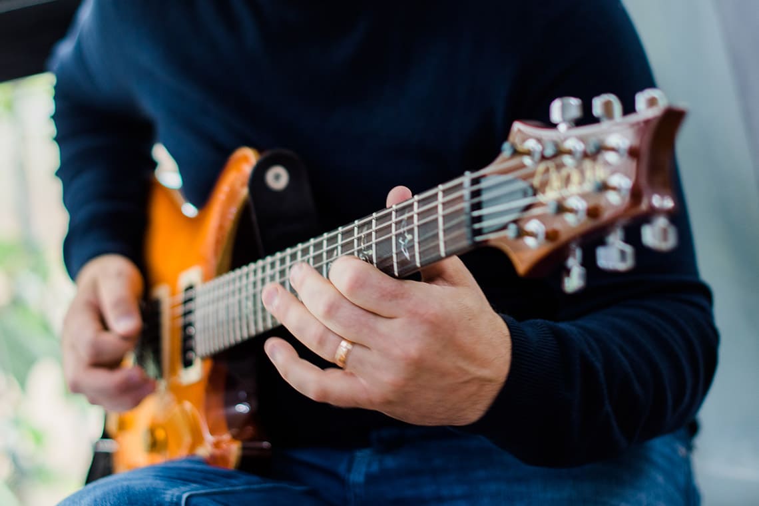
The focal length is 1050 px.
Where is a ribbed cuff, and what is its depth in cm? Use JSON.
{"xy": [524, 389], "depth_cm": 71.6}
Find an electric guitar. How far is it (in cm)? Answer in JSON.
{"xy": [392, 240], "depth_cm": 71.2}
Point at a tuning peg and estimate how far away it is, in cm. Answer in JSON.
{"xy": [574, 271], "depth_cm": 63.6}
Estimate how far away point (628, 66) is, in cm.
82.3
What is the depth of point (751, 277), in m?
1.053
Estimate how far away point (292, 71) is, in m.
0.974
